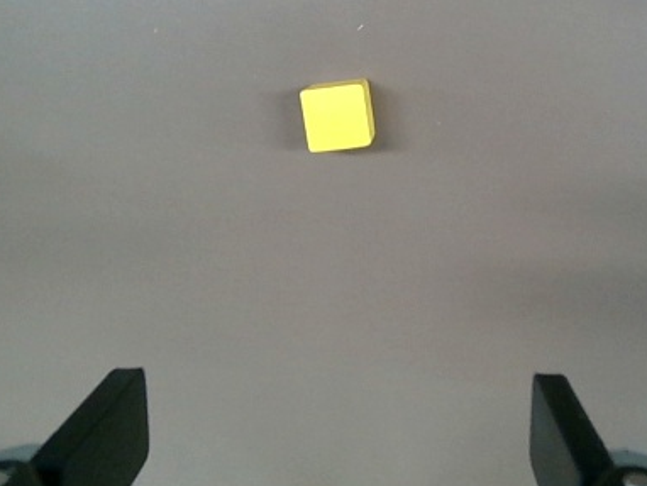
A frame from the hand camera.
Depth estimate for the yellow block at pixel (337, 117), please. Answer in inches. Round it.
20

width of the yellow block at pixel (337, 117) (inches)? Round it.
2

